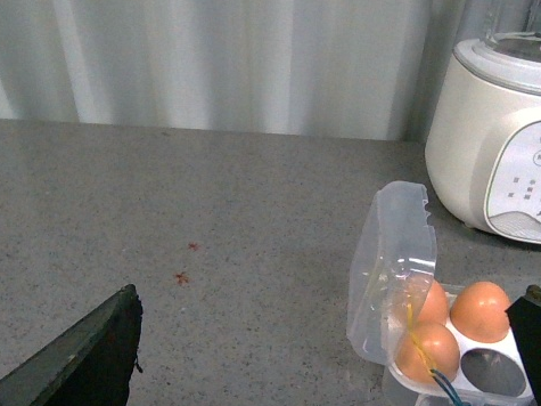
fingertips nearer the box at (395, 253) or the tan-brown egg at (436, 307): The box.
